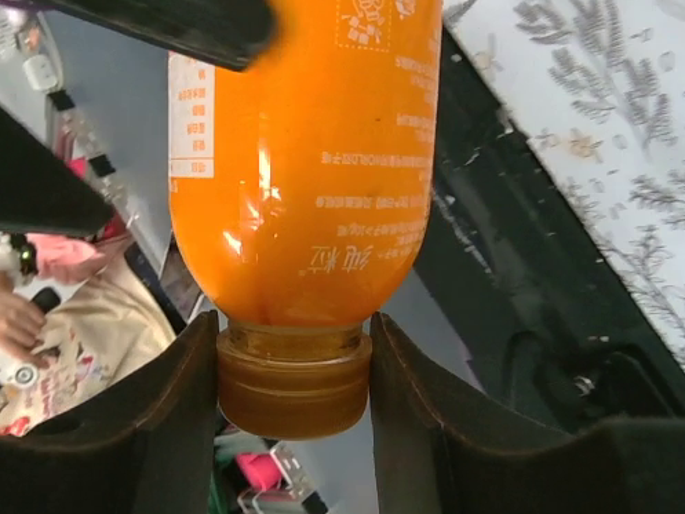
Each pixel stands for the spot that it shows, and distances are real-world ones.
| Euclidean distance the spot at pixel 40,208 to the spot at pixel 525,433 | 14 cm |
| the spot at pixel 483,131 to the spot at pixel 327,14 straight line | 21 cm |
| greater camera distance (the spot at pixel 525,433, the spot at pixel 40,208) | the spot at pixel 40,208 |
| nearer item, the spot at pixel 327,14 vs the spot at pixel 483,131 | the spot at pixel 327,14 |
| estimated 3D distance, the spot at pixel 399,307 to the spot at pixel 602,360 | 14 cm |
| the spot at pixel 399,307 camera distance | 40 cm |
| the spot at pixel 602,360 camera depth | 30 cm |
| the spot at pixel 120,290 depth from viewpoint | 99 cm |
